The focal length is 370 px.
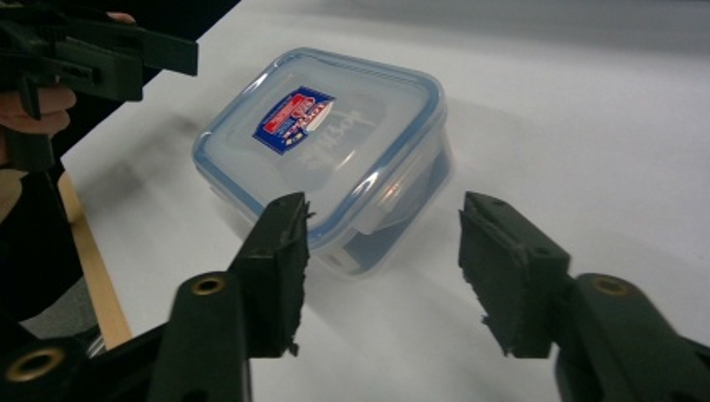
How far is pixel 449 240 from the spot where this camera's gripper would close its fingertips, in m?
0.062

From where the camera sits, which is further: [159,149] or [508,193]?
[159,149]

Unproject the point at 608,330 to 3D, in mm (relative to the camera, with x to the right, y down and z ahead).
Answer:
(38, 20, 54)

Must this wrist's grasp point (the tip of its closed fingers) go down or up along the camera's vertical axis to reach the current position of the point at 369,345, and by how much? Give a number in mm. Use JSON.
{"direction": "down", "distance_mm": 55}

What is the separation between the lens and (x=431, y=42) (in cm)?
25.0

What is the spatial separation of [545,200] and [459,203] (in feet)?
0.118

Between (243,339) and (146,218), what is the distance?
261 millimetres

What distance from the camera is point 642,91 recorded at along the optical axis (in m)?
0.163

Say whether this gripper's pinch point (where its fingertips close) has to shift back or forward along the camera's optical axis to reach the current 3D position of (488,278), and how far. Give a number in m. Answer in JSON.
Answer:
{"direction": "back", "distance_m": 0.028}

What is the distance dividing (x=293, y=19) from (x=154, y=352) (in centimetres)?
36.4

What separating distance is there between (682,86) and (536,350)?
0.514 ft

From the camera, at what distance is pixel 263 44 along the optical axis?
0.359m

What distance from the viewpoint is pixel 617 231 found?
136 mm

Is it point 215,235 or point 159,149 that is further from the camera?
point 159,149

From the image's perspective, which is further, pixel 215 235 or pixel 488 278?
pixel 215 235

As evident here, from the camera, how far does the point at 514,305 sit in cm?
7.2

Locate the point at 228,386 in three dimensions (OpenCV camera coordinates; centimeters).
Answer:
(-1.6, 2.4, 4.7)

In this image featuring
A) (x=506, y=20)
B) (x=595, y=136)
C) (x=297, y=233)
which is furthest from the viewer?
(x=506, y=20)

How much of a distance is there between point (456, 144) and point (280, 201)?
124 mm

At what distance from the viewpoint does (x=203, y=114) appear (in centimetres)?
32.9

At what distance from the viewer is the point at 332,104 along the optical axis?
0.546ft

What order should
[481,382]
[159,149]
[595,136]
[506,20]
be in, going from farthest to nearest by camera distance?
[159,149]
[506,20]
[595,136]
[481,382]

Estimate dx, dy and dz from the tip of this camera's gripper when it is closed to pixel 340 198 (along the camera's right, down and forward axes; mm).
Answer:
(-14, -7, 23)

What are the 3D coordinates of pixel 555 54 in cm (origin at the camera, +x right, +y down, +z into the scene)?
(10.9, -8.0, 19.7)

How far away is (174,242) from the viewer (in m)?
0.246

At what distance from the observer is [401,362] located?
0.144m

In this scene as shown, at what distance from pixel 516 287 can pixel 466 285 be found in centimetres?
8.2
